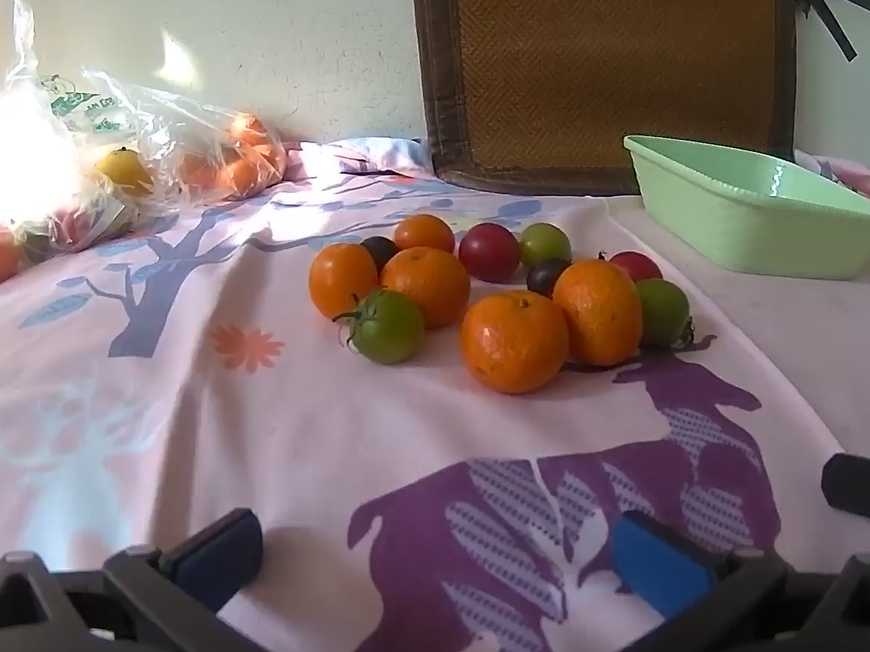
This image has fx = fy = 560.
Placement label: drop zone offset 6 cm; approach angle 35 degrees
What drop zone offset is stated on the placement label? The stated drop zone offset is 6 cm.
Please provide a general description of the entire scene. A group of small round fruits and tomatoes in orange, green, red and dark tones rests on a pink cloth printed with animals and trees. Behind them are clear plastic bags of produce on the left, a brown woven panel against the wall, and a pale green plastic basin on the right. The dark jaws of a gripper with blue pads appear along the lower edge.
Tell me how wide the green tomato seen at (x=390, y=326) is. 1.1 inches
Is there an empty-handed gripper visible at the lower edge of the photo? Yes, there is.
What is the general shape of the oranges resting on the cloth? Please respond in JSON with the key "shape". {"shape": "round"}
